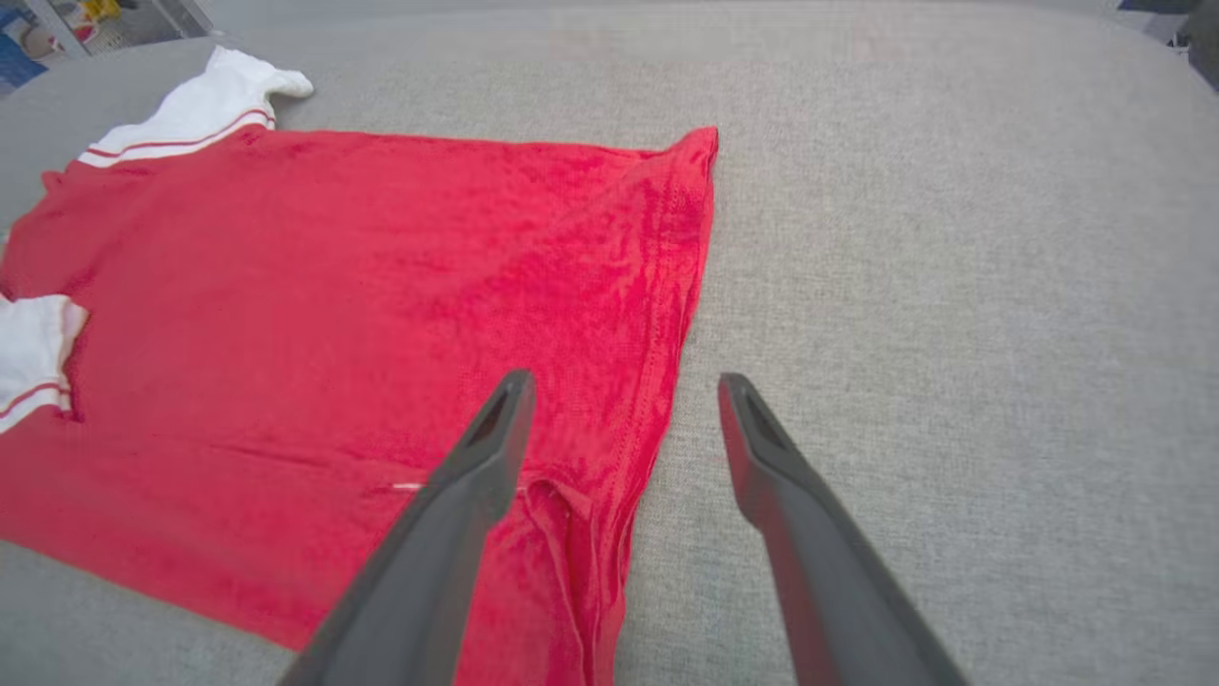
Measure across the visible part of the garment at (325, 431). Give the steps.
True size ~ 26.1 cm
Edge pixels: (291, 648), (373, 134)
Apparent size = sqrt((373 - 291)**2 + (648 - 134)**2) = 520 px
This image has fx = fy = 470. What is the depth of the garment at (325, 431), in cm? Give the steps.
Distance = focal length * true size / apparent size = 470 * 26.1 / 520 = 23.6 cm
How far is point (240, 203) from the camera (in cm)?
27.1
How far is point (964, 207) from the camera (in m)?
0.213
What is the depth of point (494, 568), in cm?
16.8
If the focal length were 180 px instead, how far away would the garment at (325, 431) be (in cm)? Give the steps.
Distance = focal length * true size / apparent size = 180 * 26.1 / 520 = 9.0 cm
